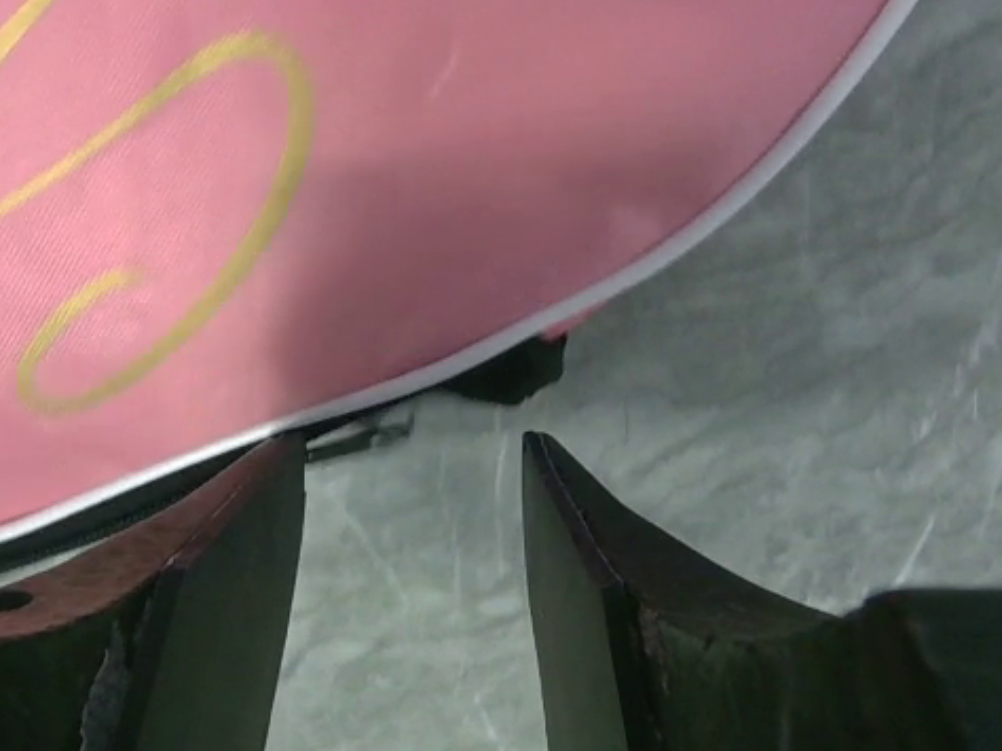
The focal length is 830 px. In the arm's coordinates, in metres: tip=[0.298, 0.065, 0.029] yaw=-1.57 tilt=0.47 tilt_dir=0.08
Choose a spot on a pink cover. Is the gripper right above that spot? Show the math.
Pink cover: at (157, 151)
Spot straight below the gripper: (417, 407)
Offset right in the picture ≈ -0.035 m
Offset up in the picture ≈ 0.055 m
Picture right, in the arm's axes = (cos(yaw), sin(yaw)) = (cos(-1.57), sin(-1.57)) = (0.001, -1.000)
Picture up, in the arm's axes = (-sin(yaw), cos(yaw)) = (1.000, 0.001)
Move = offset right × picture right + offset up × picture up = -0.035 × (0.001, -1.000) + 0.055 × (1.000, 0.001) = (0.055, 0.035) m
Target = tip + move = (0.298, 0.065) + (0.055, 0.035) = (0.353, 0.100) m
Distance to move = √(0.055² + 0.035²) = 0.065 m
Lined up (within 0.02 m)? 0.065 ≥ 0.02, so no
